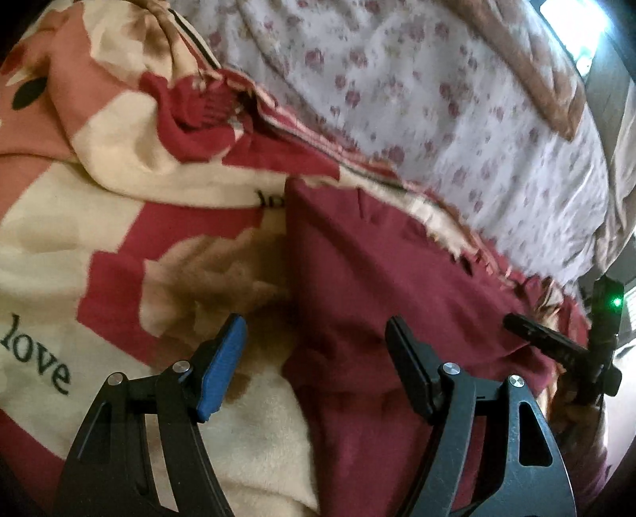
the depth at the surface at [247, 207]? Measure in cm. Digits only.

18

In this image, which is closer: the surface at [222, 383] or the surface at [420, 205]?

surface at [222, 383]

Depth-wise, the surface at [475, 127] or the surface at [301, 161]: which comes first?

surface at [301, 161]

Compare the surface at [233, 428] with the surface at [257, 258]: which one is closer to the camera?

surface at [233, 428]

